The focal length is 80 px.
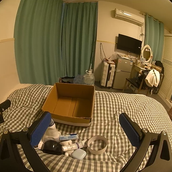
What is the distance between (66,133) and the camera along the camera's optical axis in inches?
12.23

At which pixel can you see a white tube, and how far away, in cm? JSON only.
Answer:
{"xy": [75, 145], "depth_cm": 24.7}

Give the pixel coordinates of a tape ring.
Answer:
[97,145]

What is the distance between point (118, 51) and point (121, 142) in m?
2.208

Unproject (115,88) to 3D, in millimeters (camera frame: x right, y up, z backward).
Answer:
(781, -58, -2048)

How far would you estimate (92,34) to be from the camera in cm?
178.4

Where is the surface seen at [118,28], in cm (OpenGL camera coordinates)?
(87.6, 154.2, -165.0)

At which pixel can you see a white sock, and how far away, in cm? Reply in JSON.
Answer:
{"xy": [52, 132], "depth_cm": 26.0}

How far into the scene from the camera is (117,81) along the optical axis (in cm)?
196.4

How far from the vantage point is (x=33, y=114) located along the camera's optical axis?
0.350m

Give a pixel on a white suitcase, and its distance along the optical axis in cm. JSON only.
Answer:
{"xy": [107, 75], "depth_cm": 190.9}

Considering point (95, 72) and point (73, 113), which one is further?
point (95, 72)

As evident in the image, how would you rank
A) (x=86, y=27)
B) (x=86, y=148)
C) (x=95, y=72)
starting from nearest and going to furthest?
(x=86, y=148) → (x=86, y=27) → (x=95, y=72)

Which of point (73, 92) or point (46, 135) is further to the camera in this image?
point (73, 92)

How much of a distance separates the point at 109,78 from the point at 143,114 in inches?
63.19

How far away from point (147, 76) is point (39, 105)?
1.426m

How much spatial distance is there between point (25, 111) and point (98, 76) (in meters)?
2.163

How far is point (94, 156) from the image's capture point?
0.715 ft

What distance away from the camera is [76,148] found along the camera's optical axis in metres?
0.241

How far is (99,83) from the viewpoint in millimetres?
2190

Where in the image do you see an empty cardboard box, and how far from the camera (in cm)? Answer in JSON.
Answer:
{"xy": [85, 90], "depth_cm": 49.2}

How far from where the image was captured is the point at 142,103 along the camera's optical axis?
0.438 m

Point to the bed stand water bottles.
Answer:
(89, 78)
